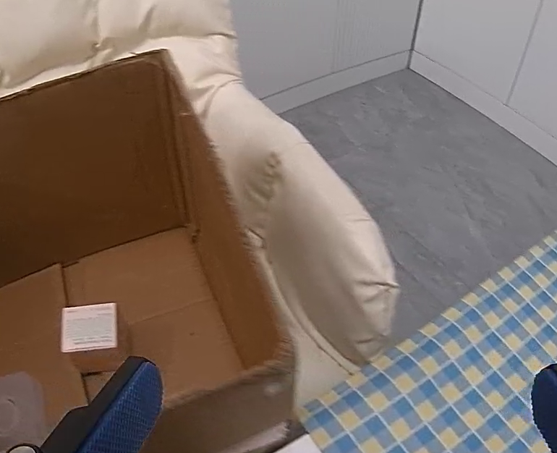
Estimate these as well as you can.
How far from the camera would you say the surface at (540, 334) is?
35.0 centimeters
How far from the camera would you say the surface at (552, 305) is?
37.1 centimeters
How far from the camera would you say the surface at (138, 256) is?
46.5 centimeters
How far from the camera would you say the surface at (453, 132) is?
128.4 centimeters
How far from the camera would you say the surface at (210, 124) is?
50.7 centimeters
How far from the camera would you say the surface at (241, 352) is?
39.1 centimeters
